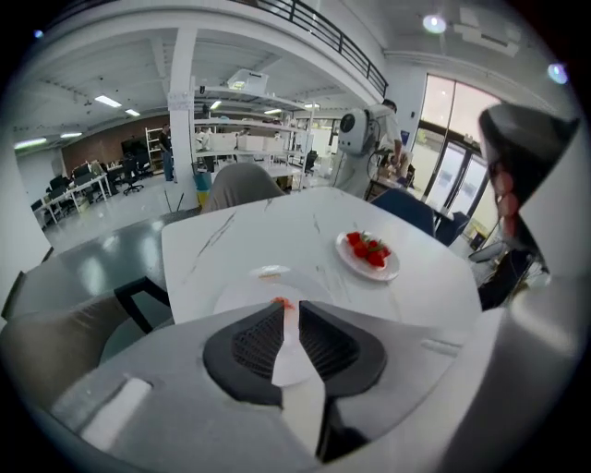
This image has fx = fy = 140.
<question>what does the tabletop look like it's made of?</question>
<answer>it looks like white marble or a marble-look stone with dark veins.</answer>
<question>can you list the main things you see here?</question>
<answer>there's a table with plates and some red fruit, chairs around it, shelves, a white robot, a person and some glass doors.</answer>
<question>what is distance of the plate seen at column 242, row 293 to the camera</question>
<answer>0.177 m</answer>
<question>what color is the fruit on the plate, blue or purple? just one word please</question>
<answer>red</answer>
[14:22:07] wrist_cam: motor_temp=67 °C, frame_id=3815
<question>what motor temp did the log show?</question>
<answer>67 °c</answer>
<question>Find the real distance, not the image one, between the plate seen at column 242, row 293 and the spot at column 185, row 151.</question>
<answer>1.957 m</answer>
